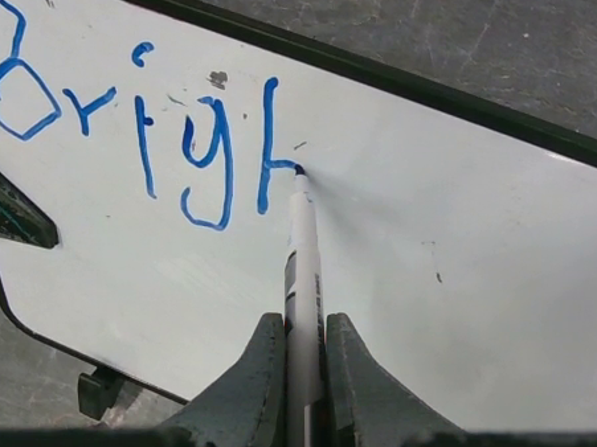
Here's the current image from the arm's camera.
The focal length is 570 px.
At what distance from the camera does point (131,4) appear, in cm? ~16.7 cm
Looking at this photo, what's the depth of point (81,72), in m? ~0.189 m
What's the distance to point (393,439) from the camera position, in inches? ~2.8 in
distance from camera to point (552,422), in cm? ~20.5 cm
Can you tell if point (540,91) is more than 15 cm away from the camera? Yes
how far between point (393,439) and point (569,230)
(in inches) ~4.3 in
